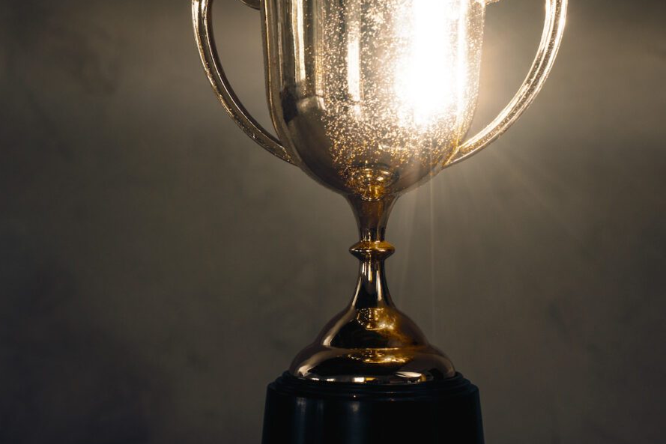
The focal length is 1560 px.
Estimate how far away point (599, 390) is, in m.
0.87
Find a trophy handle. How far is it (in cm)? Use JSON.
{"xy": [542, 56], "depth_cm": 71.2}
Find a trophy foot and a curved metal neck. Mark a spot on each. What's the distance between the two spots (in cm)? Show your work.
Trophy foot: at (371, 350), depth ≈ 67.5 cm
Curved metal neck: at (371, 251), depth ≈ 69.9 cm
Difference across the image ≈ 4.1 cm
Depth difference = 69.9 − 67.5 = 2.4 cm
Distance = √(difference across the image² + depth difference²) = √(4.1² + 2.4²) = 4.8 cm
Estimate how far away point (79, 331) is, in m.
0.93
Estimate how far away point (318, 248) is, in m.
0.91
